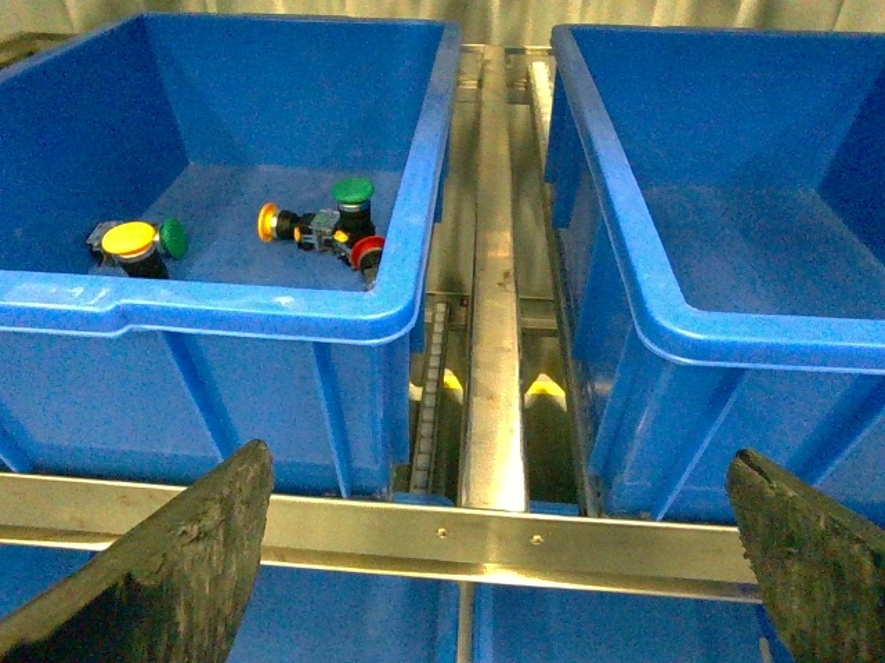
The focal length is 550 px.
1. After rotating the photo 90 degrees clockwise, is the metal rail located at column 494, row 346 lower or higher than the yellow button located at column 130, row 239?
Lower.
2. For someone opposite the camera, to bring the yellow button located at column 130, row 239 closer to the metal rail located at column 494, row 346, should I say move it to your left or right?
Left.
